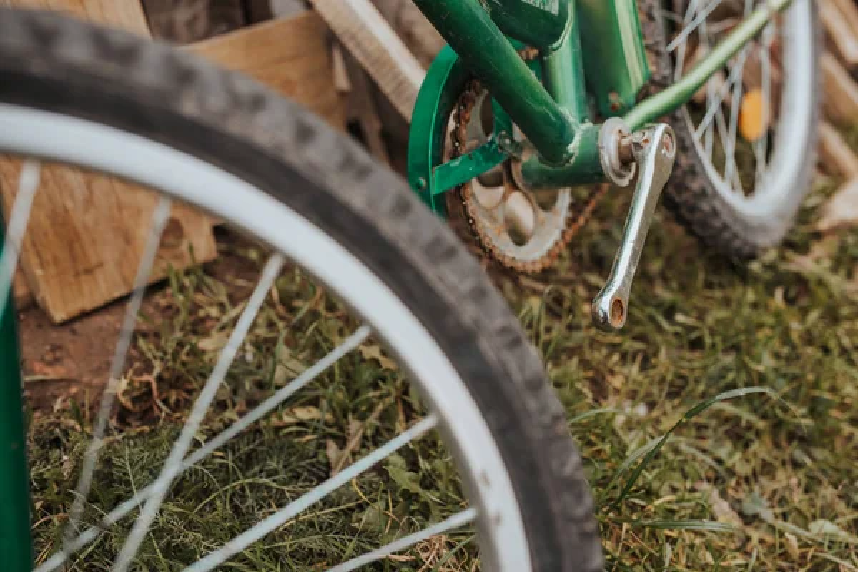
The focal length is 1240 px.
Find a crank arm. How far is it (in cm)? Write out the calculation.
Position in the image: (637, 222)
Endpoints: (607, 329), (662, 123)
Apparent size = sqrt((662 - 607)^2 + (329 - 123)^2) = 213 px
Physical size ≈ 16.4 cm
Depth = focal length * physical size / apparent size = 1240 * 16.4 / 213 = 95.5 cm
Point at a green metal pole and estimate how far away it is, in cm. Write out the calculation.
Position in the image: (569, 172)
Endpoints: (525, 185), (598, 152)
Apparent size = sqrt((598 - 525)^2 + (185 - 152)^2) = 80 px
Physical size ≈ 6.4 cm
Depth = focal length * physical size / apparent size = 1240 * 6.4 / 80 = 99.2 cm
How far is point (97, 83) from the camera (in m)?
0.66
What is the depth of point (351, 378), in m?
1.08
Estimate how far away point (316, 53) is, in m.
1.21
